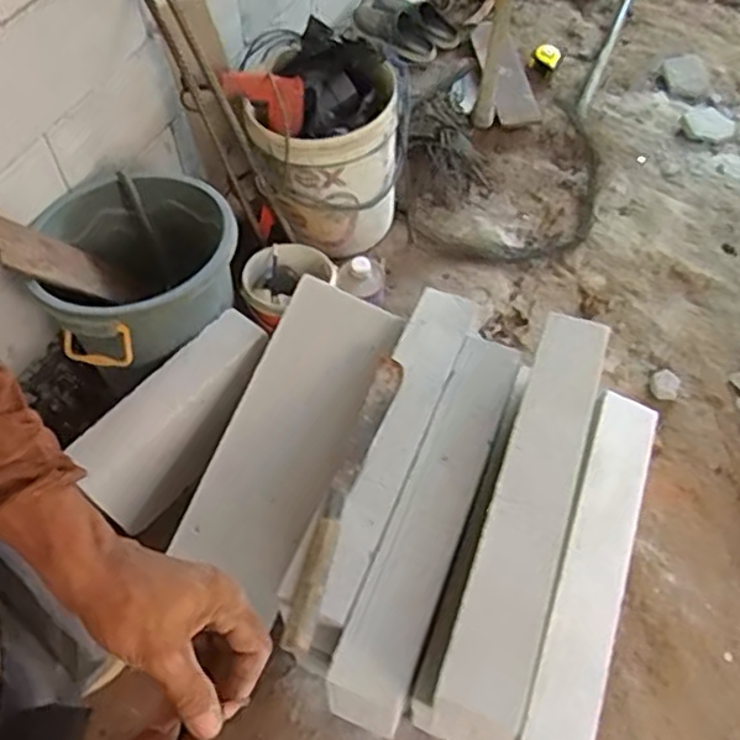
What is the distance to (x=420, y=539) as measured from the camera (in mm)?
1063

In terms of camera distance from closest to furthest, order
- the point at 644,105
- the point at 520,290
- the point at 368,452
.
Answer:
the point at 368,452 → the point at 520,290 → the point at 644,105

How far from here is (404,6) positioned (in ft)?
6.710

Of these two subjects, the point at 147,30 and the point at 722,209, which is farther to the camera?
the point at 722,209

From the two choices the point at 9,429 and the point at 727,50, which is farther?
the point at 727,50

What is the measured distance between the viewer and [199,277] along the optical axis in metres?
1.279

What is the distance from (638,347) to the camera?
1627 mm

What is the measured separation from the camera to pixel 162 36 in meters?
1.432

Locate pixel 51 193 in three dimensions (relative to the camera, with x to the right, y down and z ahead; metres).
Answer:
(-0.590, -0.327, 1.363)

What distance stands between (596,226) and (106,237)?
1.112 meters

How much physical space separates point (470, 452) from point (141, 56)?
0.991 m

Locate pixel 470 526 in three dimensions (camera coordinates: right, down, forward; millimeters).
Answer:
(139, 218, 1043)

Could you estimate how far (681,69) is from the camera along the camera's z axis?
1.973 m

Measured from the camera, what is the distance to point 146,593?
42.0 cm

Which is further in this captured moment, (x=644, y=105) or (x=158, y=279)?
(x=644, y=105)

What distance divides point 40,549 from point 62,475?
4.3 centimetres

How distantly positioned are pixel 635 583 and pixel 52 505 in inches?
46.48

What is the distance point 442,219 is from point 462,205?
0.065 metres

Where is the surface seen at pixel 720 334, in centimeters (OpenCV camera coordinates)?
(76.9, -7.9, 164.0)

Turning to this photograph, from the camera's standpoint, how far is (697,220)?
1.766 meters

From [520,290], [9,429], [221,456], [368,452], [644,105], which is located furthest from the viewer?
[644,105]

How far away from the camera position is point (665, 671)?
127.6cm

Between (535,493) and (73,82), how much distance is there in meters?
1.051
